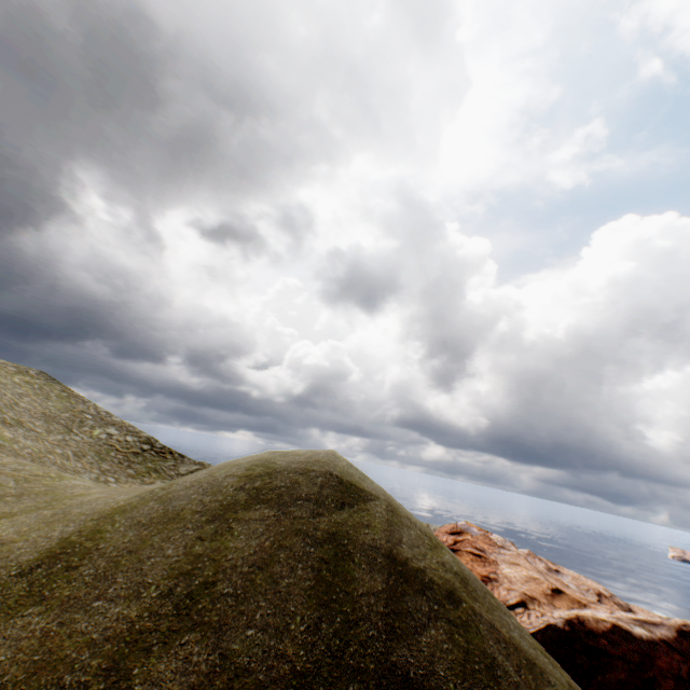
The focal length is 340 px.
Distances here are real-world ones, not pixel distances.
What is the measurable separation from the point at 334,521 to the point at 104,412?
35.9 meters

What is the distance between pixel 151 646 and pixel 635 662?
17899 mm

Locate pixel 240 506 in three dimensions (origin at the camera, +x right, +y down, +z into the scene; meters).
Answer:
(-2.84, 4.40, 9.42)

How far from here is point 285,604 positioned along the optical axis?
6918 millimetres

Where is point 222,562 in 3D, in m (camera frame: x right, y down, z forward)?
(-2.71, 4.81, 7.64)

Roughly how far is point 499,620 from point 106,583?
9.14m

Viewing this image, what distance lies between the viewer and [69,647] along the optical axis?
5805 millimetres

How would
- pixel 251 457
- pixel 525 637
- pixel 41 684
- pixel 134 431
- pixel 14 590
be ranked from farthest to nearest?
pixel 134 431 > pixel 251 457 > pixel 525 637 > pixel 14 590 > pixel 41 684

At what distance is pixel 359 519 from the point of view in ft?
31.5

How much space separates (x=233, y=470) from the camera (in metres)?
11.1

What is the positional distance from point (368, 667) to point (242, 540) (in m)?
3.72

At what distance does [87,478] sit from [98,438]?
286 inches

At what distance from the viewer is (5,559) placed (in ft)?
24.6

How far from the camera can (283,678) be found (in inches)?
228

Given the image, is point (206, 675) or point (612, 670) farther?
point (612, 670)

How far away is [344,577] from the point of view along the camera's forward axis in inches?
304

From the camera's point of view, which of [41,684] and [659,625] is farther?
[659,625]

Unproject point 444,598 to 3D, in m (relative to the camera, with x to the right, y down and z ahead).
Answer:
(2.34, 5.96, 8.10)

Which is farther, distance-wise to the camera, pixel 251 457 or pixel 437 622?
pixel 251 457

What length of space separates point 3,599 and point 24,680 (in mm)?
1936

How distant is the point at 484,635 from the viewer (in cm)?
767

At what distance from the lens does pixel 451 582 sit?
8.71 m

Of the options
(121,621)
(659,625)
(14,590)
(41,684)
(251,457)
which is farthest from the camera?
(659,625)
